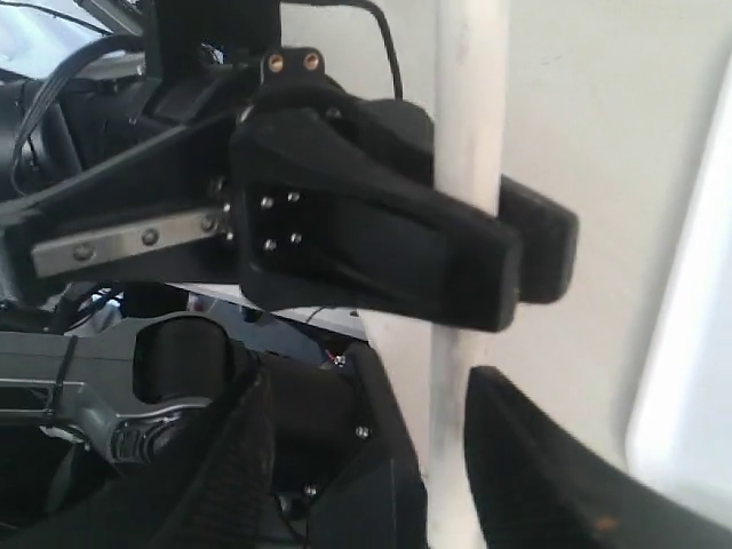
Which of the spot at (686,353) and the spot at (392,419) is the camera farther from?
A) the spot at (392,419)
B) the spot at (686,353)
A
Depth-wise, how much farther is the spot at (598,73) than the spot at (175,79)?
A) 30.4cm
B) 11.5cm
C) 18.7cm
C
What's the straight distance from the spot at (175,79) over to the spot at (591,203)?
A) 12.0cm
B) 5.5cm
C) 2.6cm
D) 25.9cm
D
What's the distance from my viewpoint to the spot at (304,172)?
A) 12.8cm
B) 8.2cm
A
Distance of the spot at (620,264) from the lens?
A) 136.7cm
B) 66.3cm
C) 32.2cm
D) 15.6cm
C
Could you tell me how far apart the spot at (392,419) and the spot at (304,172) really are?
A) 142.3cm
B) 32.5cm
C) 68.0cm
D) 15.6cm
B
